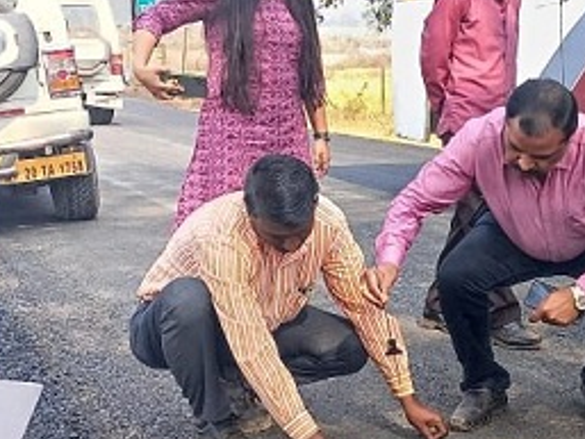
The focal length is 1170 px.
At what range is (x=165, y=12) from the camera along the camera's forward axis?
4.32m

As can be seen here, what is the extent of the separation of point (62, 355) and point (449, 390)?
174cm

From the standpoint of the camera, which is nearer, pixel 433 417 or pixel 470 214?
pixel 433 417

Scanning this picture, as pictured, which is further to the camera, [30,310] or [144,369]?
[30,310]

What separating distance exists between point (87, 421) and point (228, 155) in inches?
41.7

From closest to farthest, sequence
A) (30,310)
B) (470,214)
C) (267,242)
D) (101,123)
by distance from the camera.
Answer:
(267,242) → (470,214) → (30,310) → (101,123)

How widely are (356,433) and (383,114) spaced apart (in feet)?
54.9

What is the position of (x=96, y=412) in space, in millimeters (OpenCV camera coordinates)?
(-697, 697, 4290)

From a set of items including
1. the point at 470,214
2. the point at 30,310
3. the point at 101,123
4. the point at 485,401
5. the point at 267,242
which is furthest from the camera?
the point at 101,123

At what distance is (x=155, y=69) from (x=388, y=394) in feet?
4.88

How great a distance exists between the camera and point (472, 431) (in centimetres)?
388

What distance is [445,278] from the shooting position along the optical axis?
3.93m

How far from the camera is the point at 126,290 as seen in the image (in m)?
6.40

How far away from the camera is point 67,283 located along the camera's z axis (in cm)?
663

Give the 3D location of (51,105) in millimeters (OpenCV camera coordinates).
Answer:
(-1577, -748, 7962)

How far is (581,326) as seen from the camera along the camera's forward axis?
5165 mm

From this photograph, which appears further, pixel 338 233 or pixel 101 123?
pixel 101 123

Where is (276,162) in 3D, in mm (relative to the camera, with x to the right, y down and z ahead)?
(-41, -155, 3223)

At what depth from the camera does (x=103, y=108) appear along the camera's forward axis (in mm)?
16699

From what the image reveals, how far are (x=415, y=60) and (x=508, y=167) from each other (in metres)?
6.37

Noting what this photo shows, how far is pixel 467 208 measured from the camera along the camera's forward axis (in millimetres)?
4696

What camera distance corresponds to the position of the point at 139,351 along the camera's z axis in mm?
3798

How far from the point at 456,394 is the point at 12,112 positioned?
4.46 metres
